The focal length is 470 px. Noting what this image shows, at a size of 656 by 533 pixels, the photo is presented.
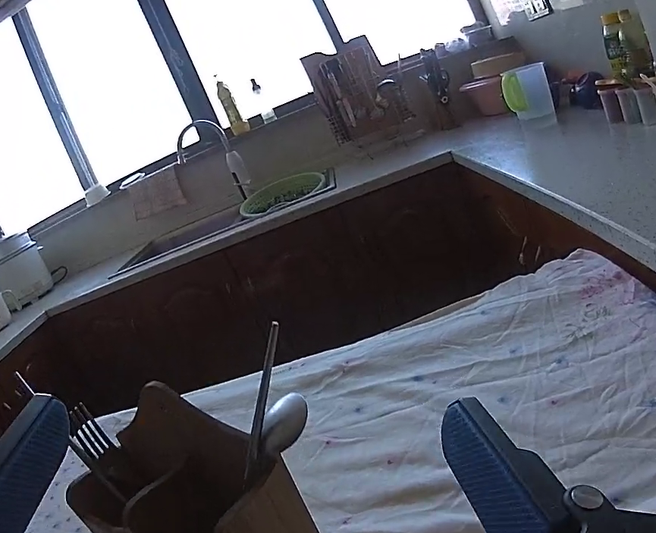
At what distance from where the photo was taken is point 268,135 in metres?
1.763

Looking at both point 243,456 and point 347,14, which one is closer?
point 243,456

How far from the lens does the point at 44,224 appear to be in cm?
198.2

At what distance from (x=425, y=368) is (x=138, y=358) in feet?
4.097

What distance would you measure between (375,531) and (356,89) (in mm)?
1458

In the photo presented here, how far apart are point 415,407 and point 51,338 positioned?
1.418 meters

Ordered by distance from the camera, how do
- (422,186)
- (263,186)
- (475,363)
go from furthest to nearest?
1. (263,186)
2. (422,186)
3. (475,363)

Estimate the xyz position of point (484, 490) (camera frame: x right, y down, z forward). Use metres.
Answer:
(0.036, 0.048, 0.090)

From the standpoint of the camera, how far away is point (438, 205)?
1.306m

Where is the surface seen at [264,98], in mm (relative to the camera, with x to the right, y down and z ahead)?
(-251, -705, 1858)

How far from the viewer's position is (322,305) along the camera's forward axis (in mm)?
1413

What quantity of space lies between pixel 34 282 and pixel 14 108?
3.176ft

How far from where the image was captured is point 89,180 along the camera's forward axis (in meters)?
1.999

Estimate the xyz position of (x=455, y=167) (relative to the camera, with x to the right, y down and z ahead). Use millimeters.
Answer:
(364, -273, 1265)

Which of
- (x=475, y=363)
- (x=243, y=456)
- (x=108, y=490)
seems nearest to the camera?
(x=243, y=456)

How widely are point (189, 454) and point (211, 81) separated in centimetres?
190.4

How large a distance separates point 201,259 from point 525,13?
1452mm

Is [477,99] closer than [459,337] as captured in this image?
No

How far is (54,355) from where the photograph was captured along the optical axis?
55.00 inches

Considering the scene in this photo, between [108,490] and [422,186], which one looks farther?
[422,186]

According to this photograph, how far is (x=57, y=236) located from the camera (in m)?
1.925

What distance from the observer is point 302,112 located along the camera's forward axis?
174.7 centimetres

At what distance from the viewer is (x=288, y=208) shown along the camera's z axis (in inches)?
52.55
